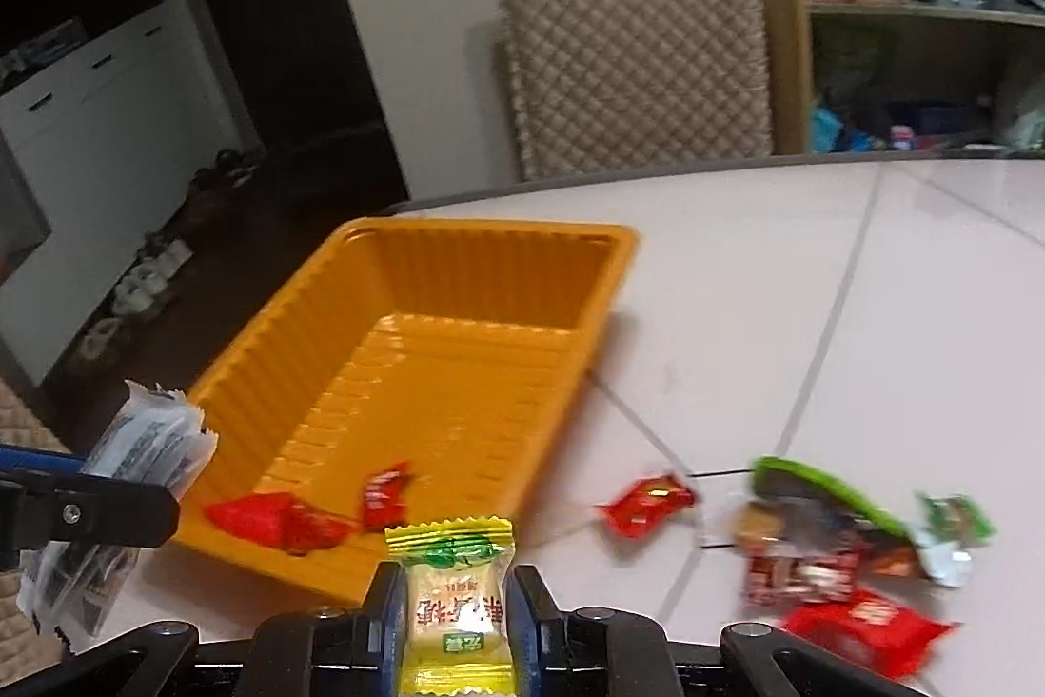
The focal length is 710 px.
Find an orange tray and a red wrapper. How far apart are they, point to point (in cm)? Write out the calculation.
Orange tray: pixel (439, 348), depth ≈ 47.3 cm
Red wrapper: pixel (635, 515), depth ≈ 32.0 cm
Difference in the image plane ≈ 13.1 cm
Depth difference = 47.3 - 32.0 = 15.3 cm
Straight-line distance = √(difference in the image plane² + depth difference²) = √(13.1² + 15.3²) = 20.1 cm
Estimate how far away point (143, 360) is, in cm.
202.9
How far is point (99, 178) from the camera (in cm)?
218.1
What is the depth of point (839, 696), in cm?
7.2
